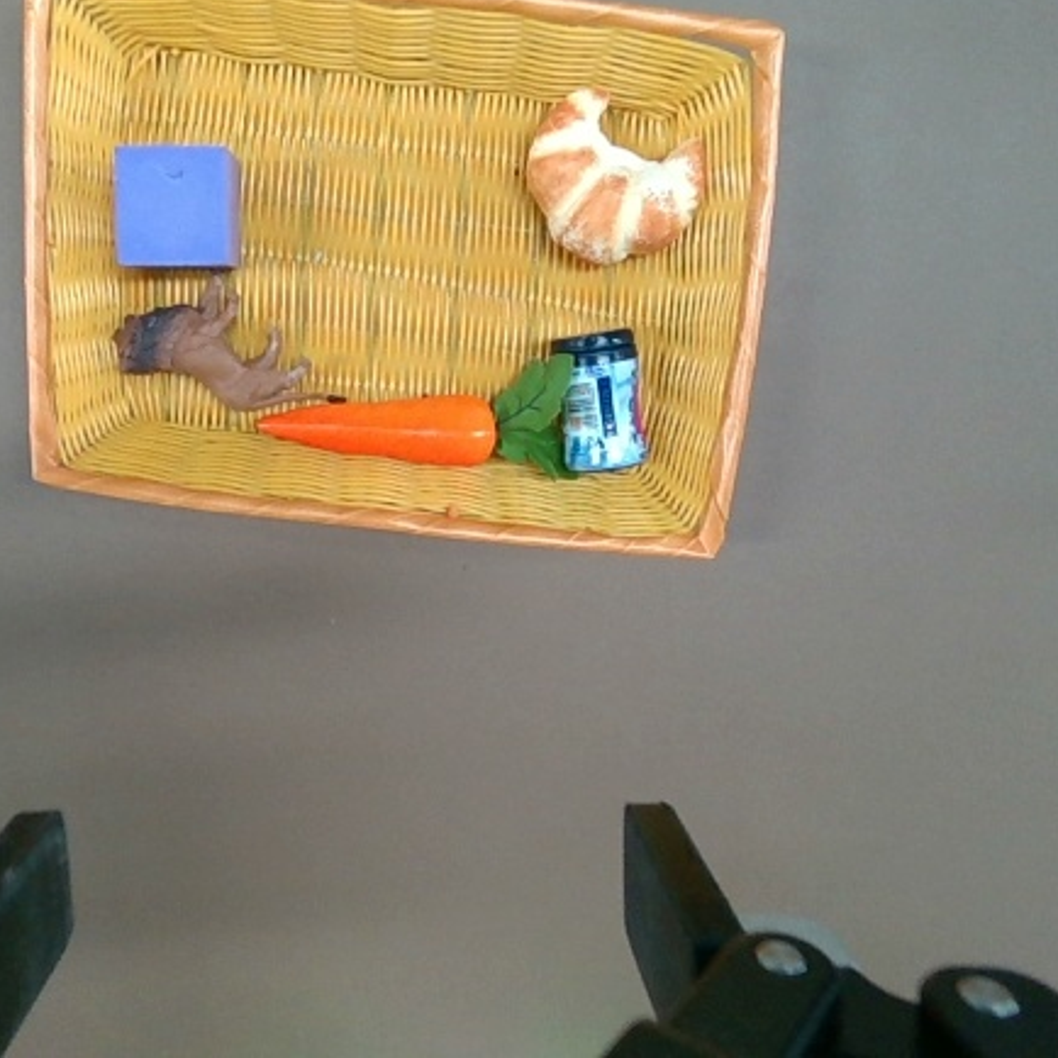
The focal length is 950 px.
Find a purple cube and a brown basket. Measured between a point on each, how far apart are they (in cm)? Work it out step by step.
Purple cube: pixel (176, 191), depth: about 49.9 cm
Brown basket: pixel (376, 106), depth: about 55.1 cm
Gap across the image: about 12.3 cm
Depth gap = 55.1 - 49.9 = 5.2 cm
Total distance = sqrt(gap across the image^2 + depth gap^2) = sqrt(12.3^2 + 5.2^2) = 13.4 cm
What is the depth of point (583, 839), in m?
0.622
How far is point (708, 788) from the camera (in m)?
0.616
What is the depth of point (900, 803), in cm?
61.8
